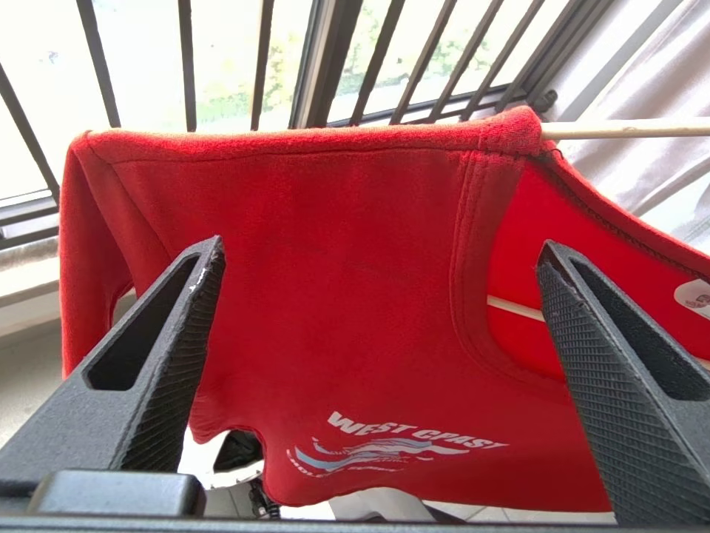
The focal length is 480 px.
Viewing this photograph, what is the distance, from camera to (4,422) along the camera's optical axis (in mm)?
1077

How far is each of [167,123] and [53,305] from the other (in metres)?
0.533

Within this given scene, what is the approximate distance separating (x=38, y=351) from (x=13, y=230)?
1.224ft

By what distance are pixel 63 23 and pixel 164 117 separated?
254 millimetres

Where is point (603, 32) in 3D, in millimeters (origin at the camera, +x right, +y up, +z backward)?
(650, 613, -1273)

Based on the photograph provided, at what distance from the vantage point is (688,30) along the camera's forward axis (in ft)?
2.178

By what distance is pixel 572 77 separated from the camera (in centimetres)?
139.6

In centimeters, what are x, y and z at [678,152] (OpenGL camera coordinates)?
(47.9, 16.8, -72.3)

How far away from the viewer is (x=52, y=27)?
2.146 feet

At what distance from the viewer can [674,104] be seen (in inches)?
27.92

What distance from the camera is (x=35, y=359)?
1.148 metres

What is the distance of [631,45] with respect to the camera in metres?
1.213

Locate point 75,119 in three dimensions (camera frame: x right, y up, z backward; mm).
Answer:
(-479, 251, -802)

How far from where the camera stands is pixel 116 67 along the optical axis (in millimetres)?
755

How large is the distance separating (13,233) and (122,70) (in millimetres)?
431

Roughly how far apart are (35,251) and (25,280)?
6.5cm

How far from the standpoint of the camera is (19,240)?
0.945 m
